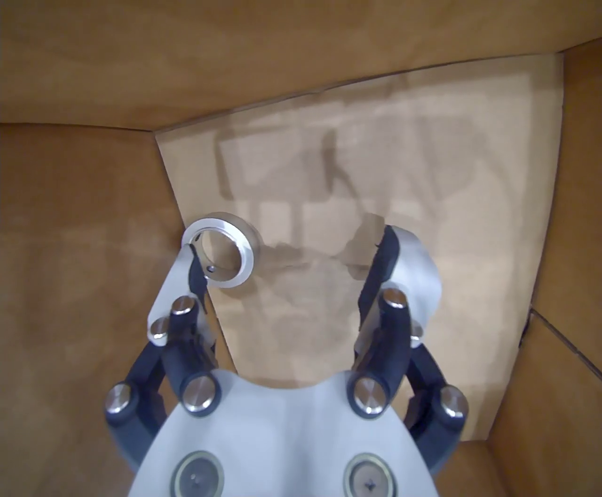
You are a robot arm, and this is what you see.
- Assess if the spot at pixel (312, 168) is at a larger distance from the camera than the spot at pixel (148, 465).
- Yes.
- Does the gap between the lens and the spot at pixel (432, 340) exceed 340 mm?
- No.
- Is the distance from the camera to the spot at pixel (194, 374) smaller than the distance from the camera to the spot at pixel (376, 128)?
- Yes.
